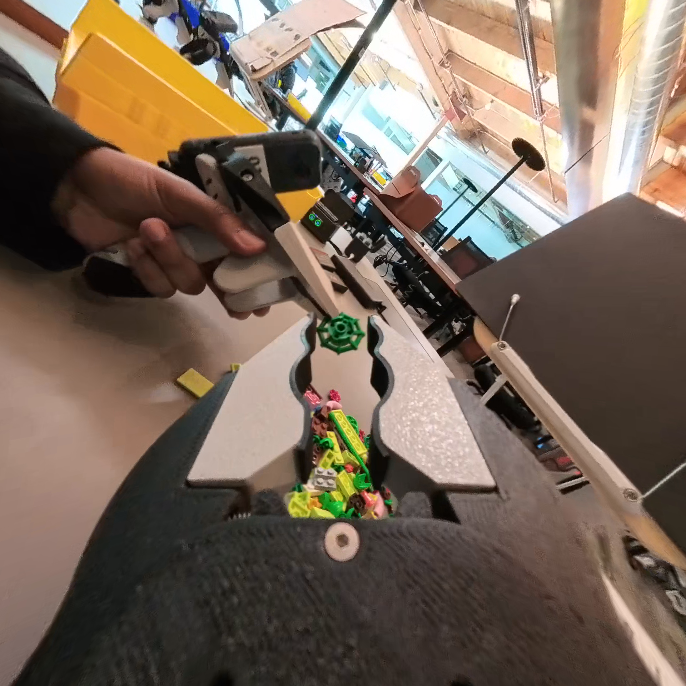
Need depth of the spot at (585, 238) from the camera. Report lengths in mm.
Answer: 423 millimetres
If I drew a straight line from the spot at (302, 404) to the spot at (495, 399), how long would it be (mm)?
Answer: 2214 millimetres
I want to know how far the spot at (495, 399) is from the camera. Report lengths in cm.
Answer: 198.7 centimetres
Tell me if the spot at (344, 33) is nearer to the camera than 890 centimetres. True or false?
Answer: true
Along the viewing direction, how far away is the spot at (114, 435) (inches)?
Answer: 6.2 inches
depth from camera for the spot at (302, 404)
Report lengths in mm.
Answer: 84 millimetres
